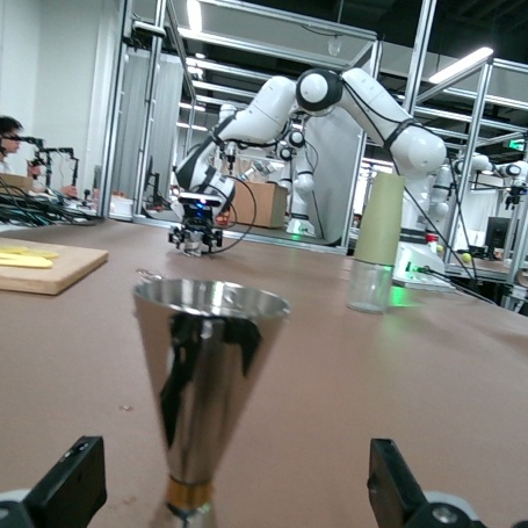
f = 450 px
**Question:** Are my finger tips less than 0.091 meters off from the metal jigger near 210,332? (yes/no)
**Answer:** Yes.

